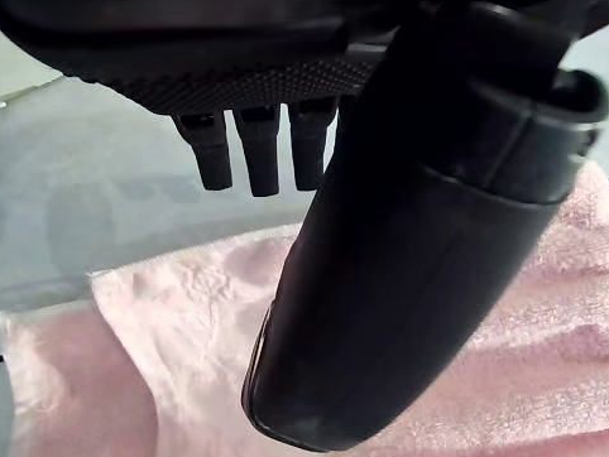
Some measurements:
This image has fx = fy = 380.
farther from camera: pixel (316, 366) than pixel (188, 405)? nope
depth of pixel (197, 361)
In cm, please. It's about 23.6 centimeters away.
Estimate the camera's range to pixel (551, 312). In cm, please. 18.6 centimeters, roughly.
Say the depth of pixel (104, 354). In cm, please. It's 24.9 centimeters away.
